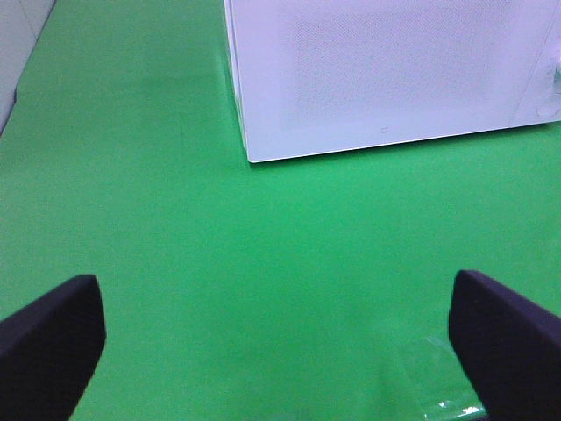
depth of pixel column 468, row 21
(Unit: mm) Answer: 460 mm or so.
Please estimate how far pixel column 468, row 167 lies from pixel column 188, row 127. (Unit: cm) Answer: Around 37.9 cm.
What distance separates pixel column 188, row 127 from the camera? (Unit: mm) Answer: It's about 622 mm away.
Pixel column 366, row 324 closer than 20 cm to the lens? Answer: no
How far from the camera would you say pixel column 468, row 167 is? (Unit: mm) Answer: Maybe 543 mm.
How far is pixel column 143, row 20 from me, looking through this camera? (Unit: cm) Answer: That's 87.4 cm.
